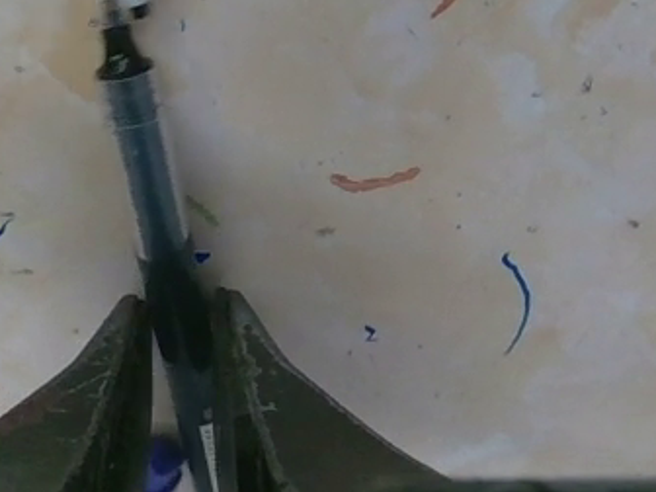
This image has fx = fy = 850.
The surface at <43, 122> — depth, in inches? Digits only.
5.1
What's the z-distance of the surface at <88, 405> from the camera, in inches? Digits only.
3.6
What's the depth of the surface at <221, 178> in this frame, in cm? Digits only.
13.9
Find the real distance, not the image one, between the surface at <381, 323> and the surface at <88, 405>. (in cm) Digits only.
7.6
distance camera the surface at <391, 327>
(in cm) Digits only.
15.9
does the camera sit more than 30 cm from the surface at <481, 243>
No
